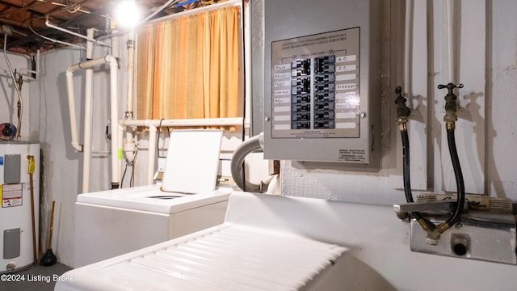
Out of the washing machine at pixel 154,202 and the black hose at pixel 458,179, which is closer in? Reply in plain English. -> The nearer to the camera, of the washing machine at pixel 154,202 and the black hose at pixel 458,179, is the black hose.
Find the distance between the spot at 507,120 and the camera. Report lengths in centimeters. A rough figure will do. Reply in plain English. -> Seen from the camera, the spot at 507,120 lies at a depth of 111 cm.
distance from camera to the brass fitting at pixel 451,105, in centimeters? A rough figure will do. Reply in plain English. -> The range from the camera to the brass fitting at pixel 451,105 is 109 cm.
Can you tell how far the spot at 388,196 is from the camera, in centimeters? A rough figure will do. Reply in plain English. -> The scene depth at the spot at 388,196 is 124 cm.
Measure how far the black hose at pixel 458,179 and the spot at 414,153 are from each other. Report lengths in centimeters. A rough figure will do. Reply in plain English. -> Straight-line distance, the black hose at pixel 458,179 to the spot at 414,153: 16 cm.
